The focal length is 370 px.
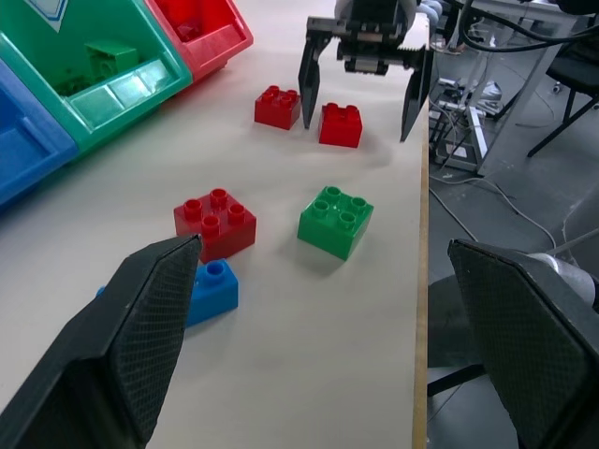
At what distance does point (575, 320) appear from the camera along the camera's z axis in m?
0.06

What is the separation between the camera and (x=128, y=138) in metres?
0.27

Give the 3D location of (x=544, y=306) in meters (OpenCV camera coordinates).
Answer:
(0.044, 0.015, 0.066)

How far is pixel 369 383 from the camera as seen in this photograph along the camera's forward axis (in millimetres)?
153

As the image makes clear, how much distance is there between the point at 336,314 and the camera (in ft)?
0.58

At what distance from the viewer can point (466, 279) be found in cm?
9.3

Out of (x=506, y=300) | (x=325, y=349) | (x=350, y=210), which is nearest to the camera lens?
(x=506, y=300)

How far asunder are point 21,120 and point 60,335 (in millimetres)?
180

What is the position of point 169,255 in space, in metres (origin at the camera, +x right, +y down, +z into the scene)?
(-0.028, 0.006, 0.080)

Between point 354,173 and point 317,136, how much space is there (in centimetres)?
5.8

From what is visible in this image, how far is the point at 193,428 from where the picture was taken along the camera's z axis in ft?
0.43

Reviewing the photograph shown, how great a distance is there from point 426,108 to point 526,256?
1.036 feet

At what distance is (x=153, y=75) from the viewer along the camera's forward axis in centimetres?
27.0

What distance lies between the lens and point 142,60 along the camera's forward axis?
285 millimetres

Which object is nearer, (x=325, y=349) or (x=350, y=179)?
(x=325, y=349)

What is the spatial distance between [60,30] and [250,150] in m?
0.18

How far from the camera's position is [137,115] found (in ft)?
0.83

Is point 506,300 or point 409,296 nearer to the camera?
point 506,300

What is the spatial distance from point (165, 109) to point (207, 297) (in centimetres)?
21.4

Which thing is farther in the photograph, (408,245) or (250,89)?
(250,89)

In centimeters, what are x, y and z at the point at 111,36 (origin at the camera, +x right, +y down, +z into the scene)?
(-14.7, -14.9, 28.5)

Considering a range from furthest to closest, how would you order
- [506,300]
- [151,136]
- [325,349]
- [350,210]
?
[151,136] > [350,210] > [325,349] > [506,300]
